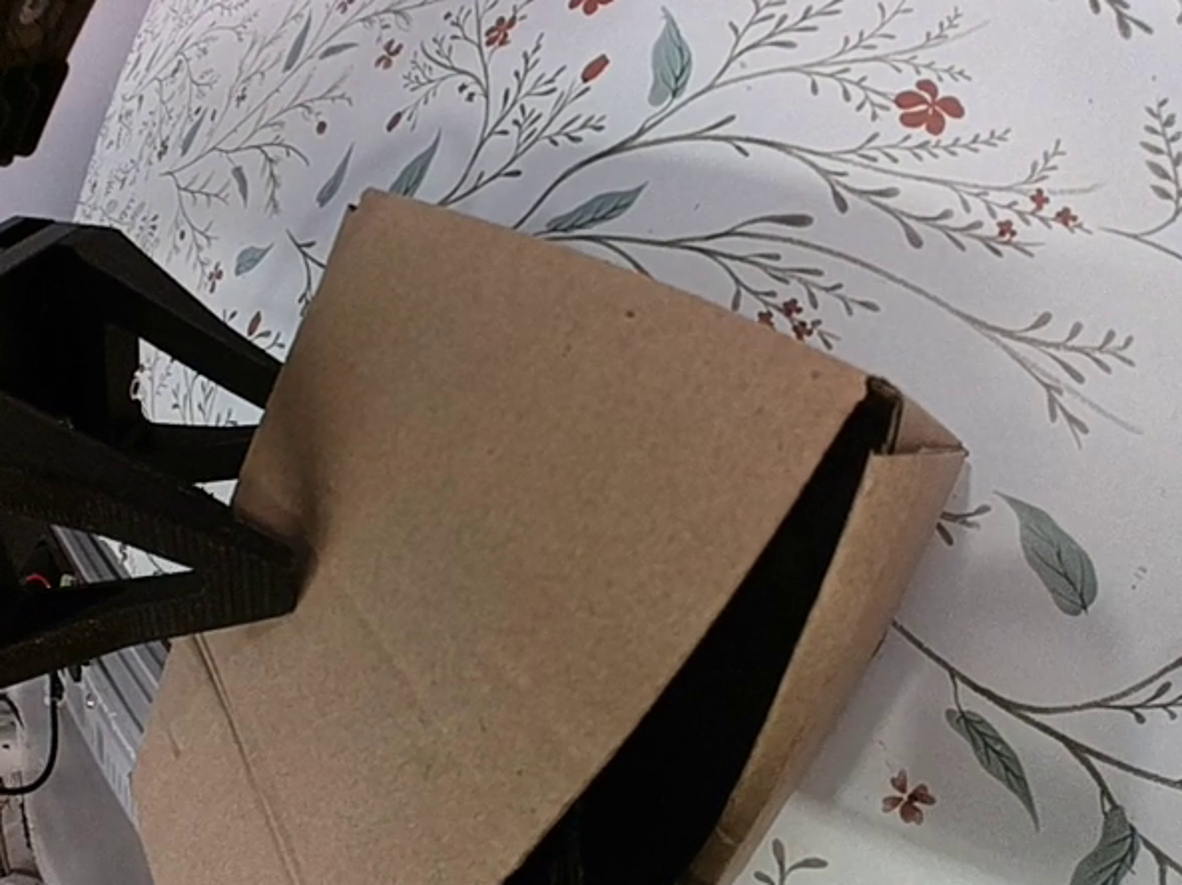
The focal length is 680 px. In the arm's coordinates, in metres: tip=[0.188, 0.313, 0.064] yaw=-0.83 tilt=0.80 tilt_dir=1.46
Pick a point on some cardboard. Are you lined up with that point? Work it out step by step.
Cardboard: pixel (533, 459)
Spot straight below the gripper: (703, 724)
Gap right in the picture ~ 0.006 m (measured in the arm's xy plane; from this camera angle, the point appears left of the landing spot)
Gap up in the picture ~ 0.051 m
Picture right, in the arm's axes = (cos(yaw), sin(yaw)) = (cos(-0.83), sin(-0.83)) = (0.675, -0.738)
Picture up, in the arm's axes = (-sin(yaw), cos(yaw)) = (0.738, 0.675)
Move = gap right * picture right + gap up * picture up = 0.006 * (0.675, -0.738) + 0.051 * (0.738, 0.675) = (0.042, 0.030) m
New position = tip + move = (0.188, 0.313) + (0.042, 0.030) = (0.230, 0.343) m
Length of the move = sqrt(0.042**2 + 0.030**2) = 0.052 m
Lined up (within 0.02 m)? 0.052 >= 0.02, so no
